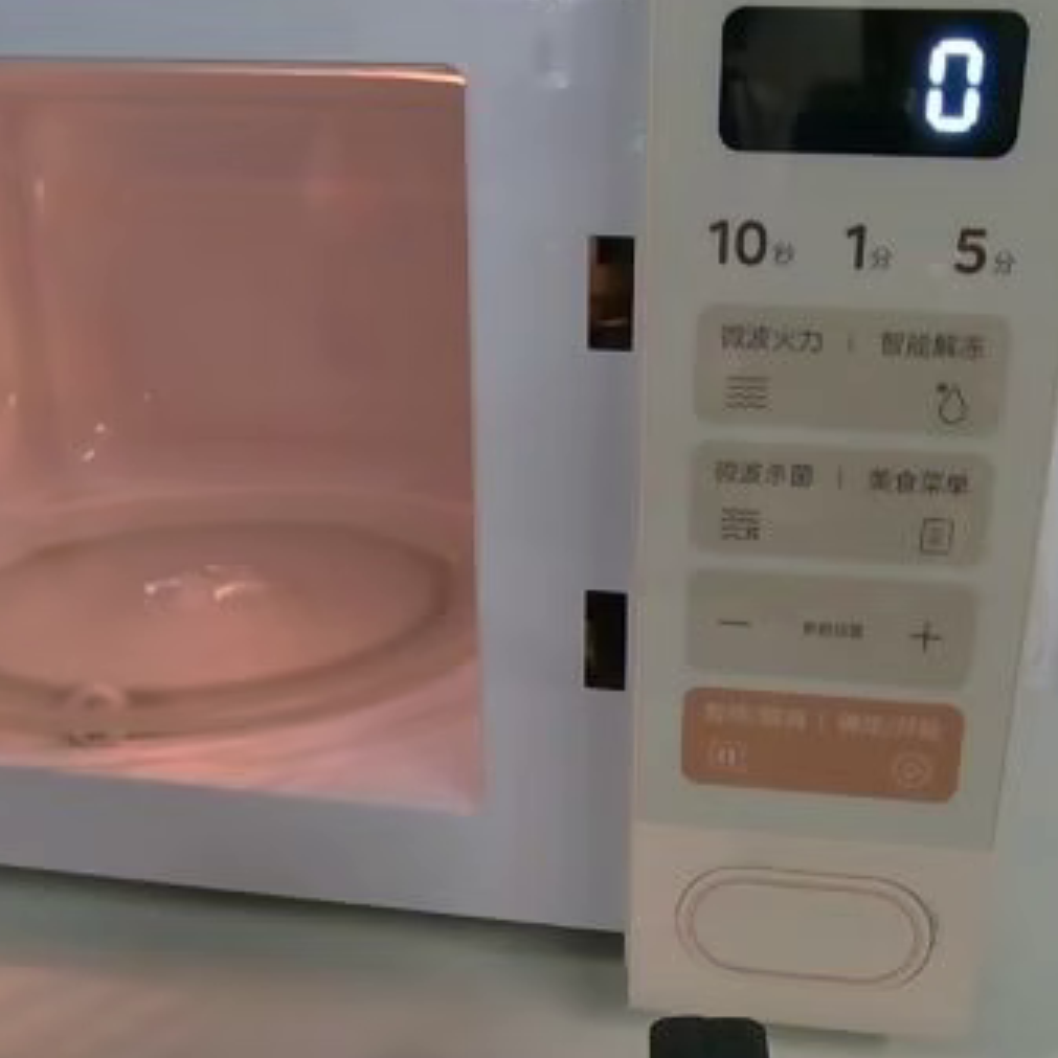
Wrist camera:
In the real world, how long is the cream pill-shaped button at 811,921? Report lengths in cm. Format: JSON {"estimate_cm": 6}
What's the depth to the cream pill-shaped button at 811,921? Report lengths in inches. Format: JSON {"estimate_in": 11}
